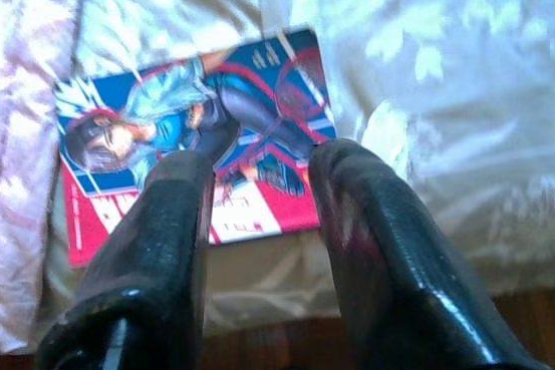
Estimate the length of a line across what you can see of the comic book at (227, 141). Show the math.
Actual size ~ 19.9 cm
Edge pixels: (62, 170), (332, 124)
Apparent size = sqrt((332 - 62)**2 + (170 - 124)**2) = 274 px
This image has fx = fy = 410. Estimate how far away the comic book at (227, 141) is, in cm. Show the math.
Depth = focal length * actual size / apparent size = 410 * 19.9 / 274 = 29.8 cm
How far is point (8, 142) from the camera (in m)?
0.302
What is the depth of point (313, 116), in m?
0.284
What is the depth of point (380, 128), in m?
0.291
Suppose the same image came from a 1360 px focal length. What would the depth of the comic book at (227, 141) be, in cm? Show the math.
Depth = focal length * actual size / apparent size = 1360 * 19.9 / 274 = 98.8 cm
